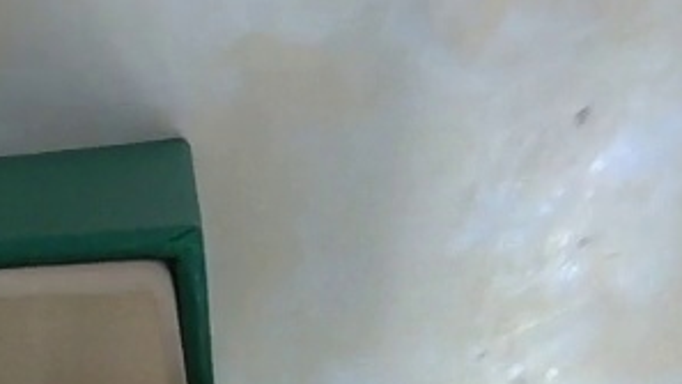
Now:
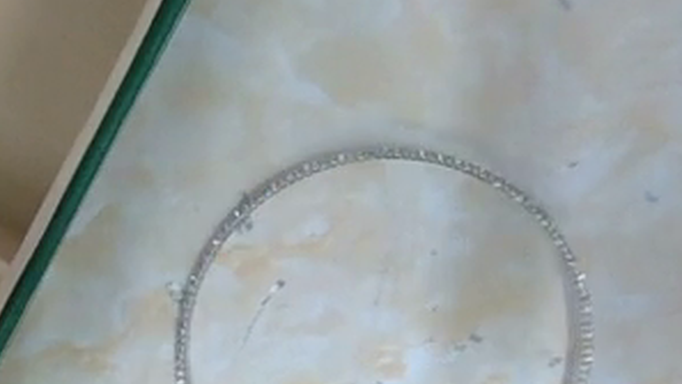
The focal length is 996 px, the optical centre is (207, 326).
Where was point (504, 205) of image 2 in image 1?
out of view
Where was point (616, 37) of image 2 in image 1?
out of view
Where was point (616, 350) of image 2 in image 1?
out of view
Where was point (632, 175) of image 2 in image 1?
out of view
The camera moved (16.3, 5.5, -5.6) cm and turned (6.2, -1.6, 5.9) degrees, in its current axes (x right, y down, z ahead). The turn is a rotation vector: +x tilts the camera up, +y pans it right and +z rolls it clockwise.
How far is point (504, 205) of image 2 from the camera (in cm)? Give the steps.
Same point in image 1: out of view, so can't triangulate
Depth by eye ≈ 24.7 cm
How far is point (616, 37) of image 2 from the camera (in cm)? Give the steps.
Same point in image 1: out of view, so can't triangulate
Depth by eye ≈ 23.8 cm
